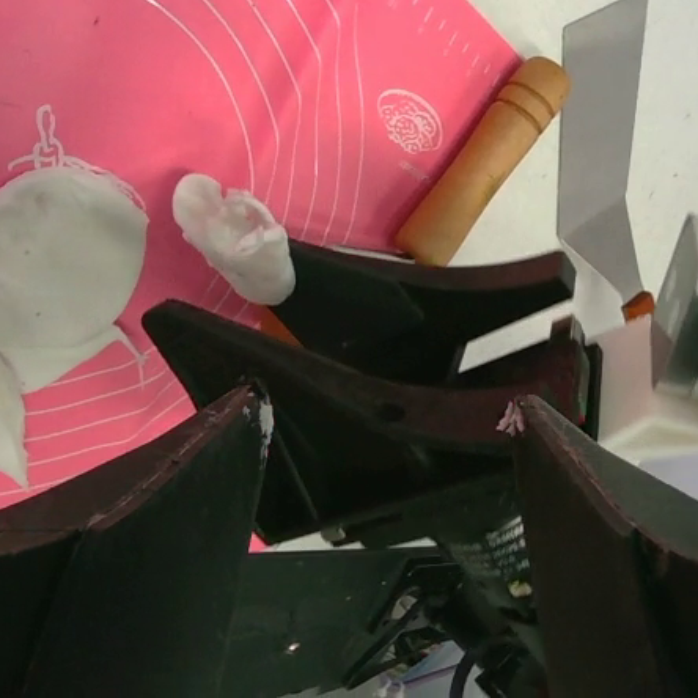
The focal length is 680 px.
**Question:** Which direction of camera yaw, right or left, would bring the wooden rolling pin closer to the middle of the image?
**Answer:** right

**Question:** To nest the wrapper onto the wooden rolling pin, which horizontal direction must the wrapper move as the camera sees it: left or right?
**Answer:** right

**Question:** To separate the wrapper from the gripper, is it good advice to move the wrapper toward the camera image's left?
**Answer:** yes

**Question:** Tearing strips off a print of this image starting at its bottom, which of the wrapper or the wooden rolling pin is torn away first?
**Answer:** the wrapper

